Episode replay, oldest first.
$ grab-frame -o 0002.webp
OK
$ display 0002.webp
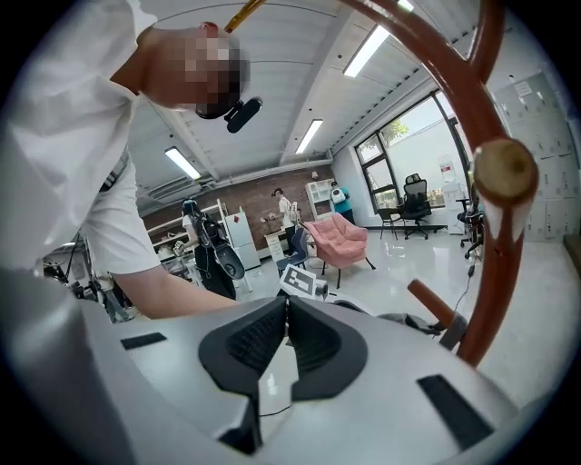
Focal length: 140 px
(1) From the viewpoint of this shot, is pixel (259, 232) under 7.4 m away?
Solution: Yep.
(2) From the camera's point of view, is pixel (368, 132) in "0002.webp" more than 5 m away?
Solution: Nope.
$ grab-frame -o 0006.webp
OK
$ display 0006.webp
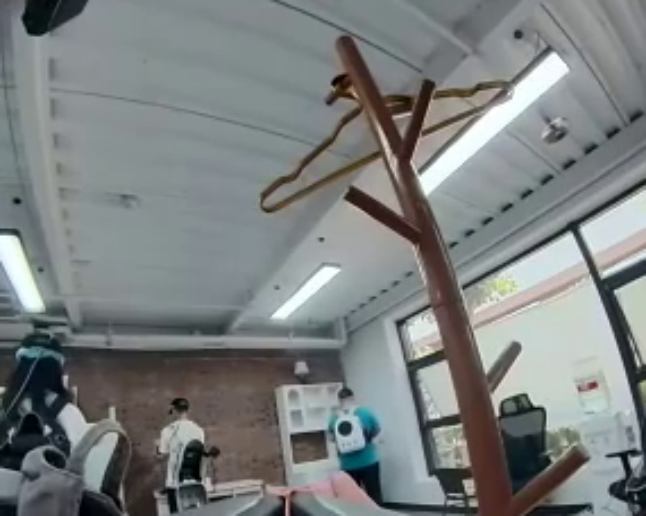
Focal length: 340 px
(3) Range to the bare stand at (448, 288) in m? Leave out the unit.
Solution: 0.35
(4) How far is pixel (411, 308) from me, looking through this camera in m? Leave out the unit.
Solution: 4.67
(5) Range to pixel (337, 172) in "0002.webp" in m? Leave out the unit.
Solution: 4.58
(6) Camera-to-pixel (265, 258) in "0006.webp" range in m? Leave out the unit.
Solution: 3.50
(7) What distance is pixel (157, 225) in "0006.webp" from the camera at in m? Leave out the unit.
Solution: 2.67
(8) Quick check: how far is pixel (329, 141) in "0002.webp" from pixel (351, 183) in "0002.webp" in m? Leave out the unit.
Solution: 1.53
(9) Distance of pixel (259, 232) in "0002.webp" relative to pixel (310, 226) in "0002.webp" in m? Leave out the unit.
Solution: 2.55
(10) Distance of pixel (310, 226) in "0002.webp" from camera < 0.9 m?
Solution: Nope.
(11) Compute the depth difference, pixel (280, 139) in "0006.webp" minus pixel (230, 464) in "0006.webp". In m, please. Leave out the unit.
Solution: -1.51
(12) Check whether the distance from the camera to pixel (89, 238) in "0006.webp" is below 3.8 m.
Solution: Yep.
